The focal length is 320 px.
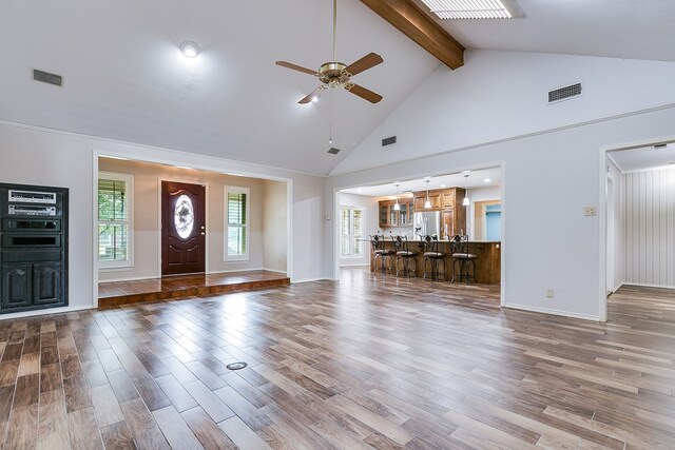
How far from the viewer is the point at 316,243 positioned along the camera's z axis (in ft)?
25.7

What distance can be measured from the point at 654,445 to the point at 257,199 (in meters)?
8.23

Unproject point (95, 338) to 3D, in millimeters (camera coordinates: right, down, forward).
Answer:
(-2536, 1193, 3391)

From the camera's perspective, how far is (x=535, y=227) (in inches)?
181

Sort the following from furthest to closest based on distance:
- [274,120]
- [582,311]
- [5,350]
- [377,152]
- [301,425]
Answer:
1. [377,152]
2. [274,120]
3. [582,311]
4. [5,350]
5. [301,425]

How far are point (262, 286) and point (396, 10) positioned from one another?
5260mm

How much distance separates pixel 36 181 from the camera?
14.4 ft

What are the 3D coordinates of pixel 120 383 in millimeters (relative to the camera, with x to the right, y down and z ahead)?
(-1604, 1171, 2395)

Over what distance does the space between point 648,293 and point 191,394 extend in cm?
776

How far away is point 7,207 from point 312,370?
4.57 metres

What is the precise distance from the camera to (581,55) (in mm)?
4125

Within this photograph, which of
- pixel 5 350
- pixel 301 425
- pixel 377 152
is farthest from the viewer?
pixel 377 152

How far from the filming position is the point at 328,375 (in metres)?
2.53

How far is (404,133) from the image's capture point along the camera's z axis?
20.4 feet

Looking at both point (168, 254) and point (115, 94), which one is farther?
point (168, 254)

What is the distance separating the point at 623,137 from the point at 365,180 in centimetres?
428

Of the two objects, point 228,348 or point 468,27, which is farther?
point 468,27

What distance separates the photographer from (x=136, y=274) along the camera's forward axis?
22.2 ft

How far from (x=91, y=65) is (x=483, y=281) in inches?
309

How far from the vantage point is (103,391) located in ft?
7.46

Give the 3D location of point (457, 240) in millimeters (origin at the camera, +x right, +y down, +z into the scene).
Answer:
(2689, 355, 7270)

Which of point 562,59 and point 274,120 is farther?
point 274,120

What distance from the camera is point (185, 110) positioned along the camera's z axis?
4.82m
